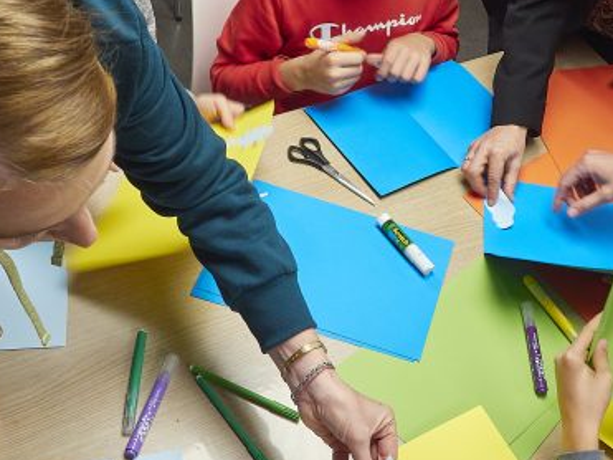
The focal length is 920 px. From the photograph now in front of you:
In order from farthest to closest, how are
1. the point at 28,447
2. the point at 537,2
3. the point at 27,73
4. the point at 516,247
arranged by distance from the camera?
the point at 537,2 > the point at 516,247 > the point at 28,447 > the point at 27,73

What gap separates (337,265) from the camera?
1.34 meters

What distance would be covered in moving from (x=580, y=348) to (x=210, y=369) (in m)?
0.48

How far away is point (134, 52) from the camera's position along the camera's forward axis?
1003 mm

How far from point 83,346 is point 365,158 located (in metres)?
0.54

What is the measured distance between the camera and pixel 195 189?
3.82 ft

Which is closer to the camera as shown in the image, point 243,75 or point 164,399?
point 164,399

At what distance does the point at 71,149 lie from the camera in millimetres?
732

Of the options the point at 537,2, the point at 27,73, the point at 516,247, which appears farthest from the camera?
the point at 537,2

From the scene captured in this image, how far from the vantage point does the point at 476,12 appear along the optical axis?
3.22 metres

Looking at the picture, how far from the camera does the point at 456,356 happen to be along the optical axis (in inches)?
50.0

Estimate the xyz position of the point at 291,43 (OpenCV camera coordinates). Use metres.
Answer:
(-0.03, -0.36, 1.77)

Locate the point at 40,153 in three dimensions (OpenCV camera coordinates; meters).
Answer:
(-0.20, -0.06, 0.71)

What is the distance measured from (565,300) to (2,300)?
796 mm

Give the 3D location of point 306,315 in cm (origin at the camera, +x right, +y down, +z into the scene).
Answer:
(0, 11, 117)

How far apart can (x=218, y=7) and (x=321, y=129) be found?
422 millimetres

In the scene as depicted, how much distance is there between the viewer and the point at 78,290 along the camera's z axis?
1.29 metres

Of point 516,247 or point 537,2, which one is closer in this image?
point 516,247

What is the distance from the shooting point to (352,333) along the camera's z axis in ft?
4.17

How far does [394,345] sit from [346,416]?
19 centimetres

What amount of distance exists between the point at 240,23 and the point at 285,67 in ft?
0.56

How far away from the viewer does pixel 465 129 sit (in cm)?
158

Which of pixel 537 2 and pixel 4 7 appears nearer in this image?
pixel 4 7
